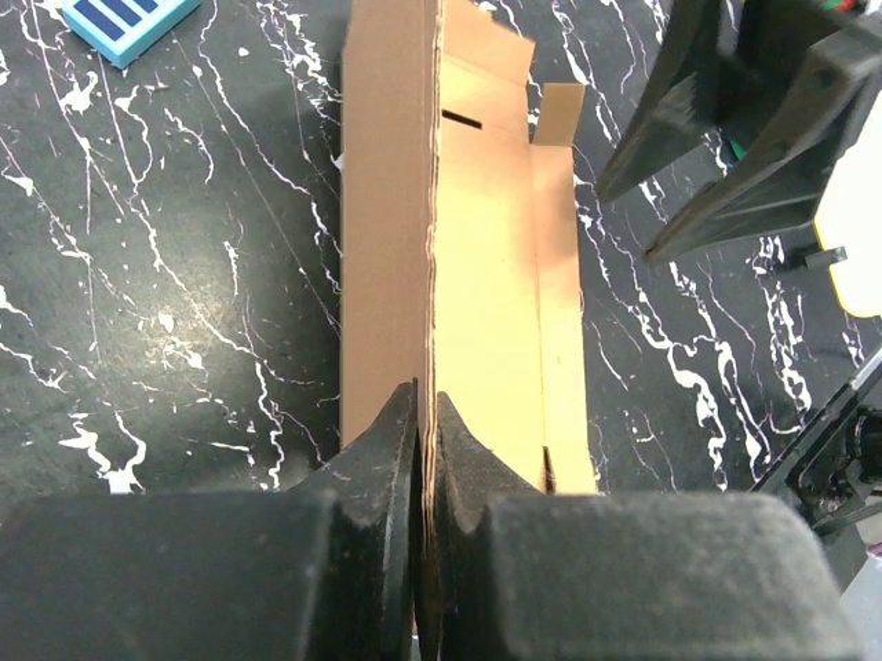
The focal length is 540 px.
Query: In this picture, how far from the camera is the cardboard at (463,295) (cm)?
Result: 31.3 cm
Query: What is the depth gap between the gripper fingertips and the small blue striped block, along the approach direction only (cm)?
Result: 18.1 cm
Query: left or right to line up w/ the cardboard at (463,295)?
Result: right
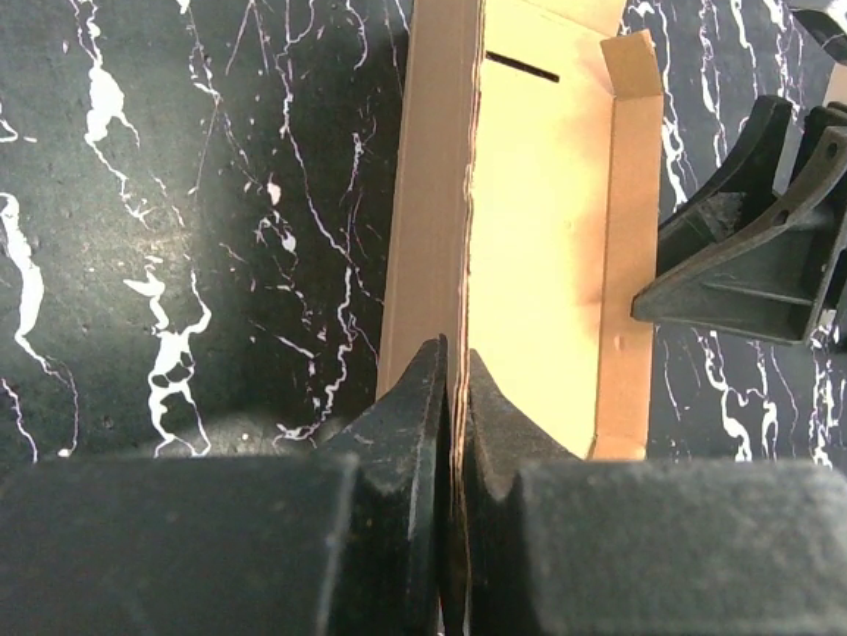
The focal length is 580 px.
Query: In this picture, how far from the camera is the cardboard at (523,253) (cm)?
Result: 29.8 cm
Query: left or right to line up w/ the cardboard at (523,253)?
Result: right
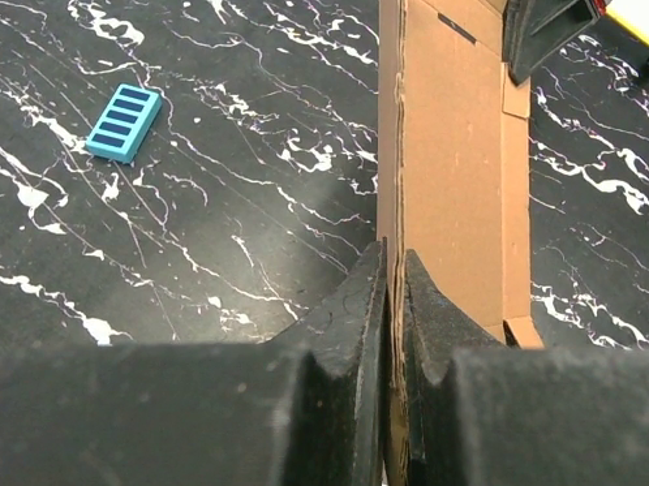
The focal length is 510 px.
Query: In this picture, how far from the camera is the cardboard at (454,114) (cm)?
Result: 31.1 cm
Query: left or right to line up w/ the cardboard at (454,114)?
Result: right
